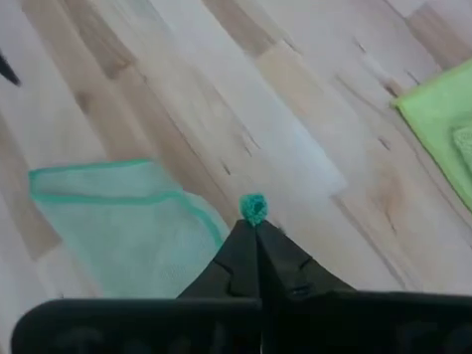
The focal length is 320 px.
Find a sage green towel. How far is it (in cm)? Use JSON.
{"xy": [142, 231], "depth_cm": 32.1}
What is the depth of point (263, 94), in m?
0.313
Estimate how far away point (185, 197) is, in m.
0.316
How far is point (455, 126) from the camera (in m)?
0.267
